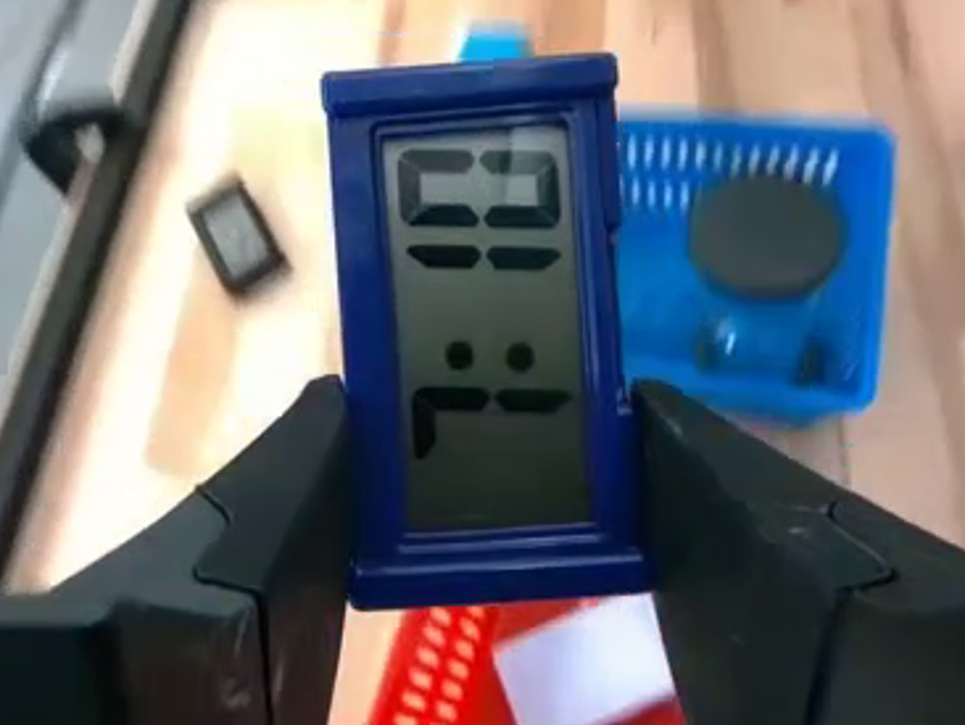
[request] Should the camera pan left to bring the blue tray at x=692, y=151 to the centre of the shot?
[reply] No.
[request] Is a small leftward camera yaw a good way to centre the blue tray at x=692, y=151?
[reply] No.
